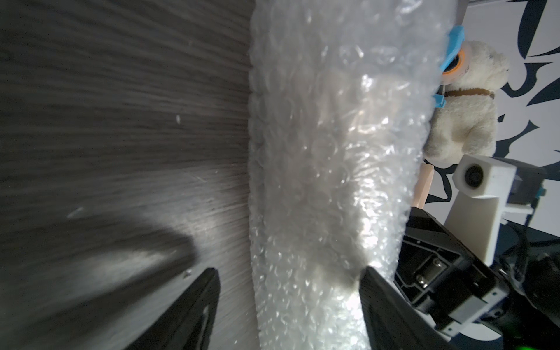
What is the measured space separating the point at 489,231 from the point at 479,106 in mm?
333

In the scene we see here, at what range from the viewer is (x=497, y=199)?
0.505 feet

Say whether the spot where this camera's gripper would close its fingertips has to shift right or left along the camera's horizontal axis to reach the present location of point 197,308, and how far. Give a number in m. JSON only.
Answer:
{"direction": "left", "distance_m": 0.032}

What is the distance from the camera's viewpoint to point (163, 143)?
73mm

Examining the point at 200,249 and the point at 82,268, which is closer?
the point at 82,268

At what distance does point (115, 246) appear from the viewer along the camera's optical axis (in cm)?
7.1

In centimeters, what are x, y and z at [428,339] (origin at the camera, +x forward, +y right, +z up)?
(5.7, 4.3, -4.6)

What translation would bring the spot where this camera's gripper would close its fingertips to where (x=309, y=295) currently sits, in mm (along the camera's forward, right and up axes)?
(5, 14, -10)

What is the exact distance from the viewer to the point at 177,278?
9.3 centimetres

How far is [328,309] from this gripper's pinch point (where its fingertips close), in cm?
2.8

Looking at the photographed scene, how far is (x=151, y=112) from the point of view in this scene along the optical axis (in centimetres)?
6.8

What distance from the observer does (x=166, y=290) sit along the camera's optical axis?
0.296 feet

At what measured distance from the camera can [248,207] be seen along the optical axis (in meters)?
0.114

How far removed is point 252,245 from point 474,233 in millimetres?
190

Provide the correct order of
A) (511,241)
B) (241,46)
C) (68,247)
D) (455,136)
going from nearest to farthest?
(68,247) < (241,46) < (455,136) < (511,241)

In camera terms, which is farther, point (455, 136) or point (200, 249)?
point (455, 136)

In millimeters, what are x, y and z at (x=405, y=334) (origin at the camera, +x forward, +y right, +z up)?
(63, 40, -49)

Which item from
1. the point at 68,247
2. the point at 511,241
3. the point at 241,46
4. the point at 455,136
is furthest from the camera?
the point at 511,241

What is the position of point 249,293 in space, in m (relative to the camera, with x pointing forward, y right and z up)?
(0.137, -0.023, -0.080)

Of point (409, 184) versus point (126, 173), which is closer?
point (126, 173)

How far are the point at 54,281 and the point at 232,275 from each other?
0.076 meters

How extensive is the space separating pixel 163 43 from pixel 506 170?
22.7 cm

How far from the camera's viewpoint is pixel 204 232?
0.097 m

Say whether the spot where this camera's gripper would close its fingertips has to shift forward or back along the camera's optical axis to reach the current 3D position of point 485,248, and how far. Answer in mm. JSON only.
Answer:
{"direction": "forward", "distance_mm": 64}

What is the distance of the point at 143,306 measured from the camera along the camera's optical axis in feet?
0.277

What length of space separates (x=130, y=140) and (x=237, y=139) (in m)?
0.043

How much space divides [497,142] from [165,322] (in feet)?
2.270
